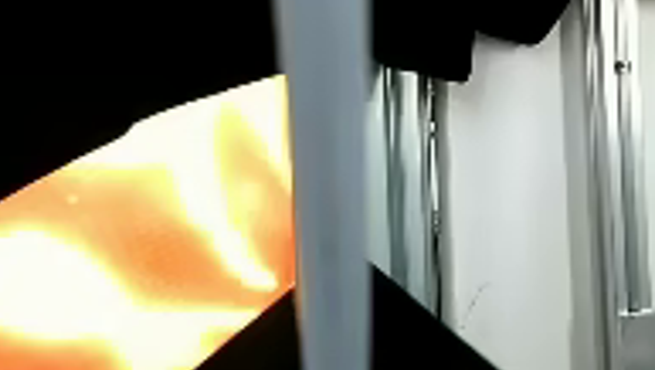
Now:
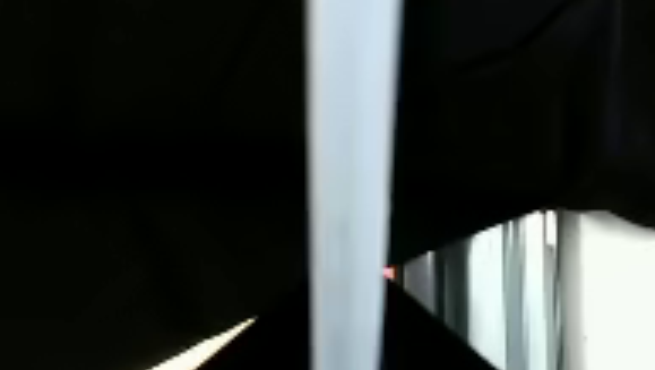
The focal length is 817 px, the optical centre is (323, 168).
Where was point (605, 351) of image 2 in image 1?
[467, 137]
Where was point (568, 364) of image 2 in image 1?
[435, 148]
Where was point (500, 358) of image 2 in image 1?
[378, 142]
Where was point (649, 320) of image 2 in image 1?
[506, 113]
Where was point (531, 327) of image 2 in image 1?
[404, 118]
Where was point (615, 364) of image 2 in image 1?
[476, 148]
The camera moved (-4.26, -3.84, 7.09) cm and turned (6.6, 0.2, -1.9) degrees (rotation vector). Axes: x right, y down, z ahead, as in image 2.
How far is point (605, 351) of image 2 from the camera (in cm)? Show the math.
Same point in image 1: (467, 137)
Lens distortion: small
Corrected for the turn = (467, 137) rotated by (-6.6, -0.2, 1.9) degrees = (464, 236)
Shift in x = 464 - 605 = -141 px
Pixels from centre = 464 - 323 = 141 px
Depth = (focal length * move right - pixels from centre * move ahead) / shift = (817 * (-4.26) - 141 * 7.09) / (-141) = (-3480.42 - 999.69) / (-141) = -4480.11 / (-141) = 31.8 cm
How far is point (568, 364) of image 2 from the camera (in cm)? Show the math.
Same point in image 1: (435, 148)
Lens distortion: small
Corrected for the turn = (435, 148) rotated by (-6.6, -0.2, 1.9) degrees = (432, 246)
Shift in x = 432 - 568 = -136 px
Pixels from centre = 432 - 323 = 109 px
Depth = (focal length * move right - pixels from centre * move ahead) / shift = (817 * (-4.26) - 109 * 7.09) / (-136) = (-3480.42 - 772.81) / (-136) = -4253.23 / (-136) = 31.3 cm
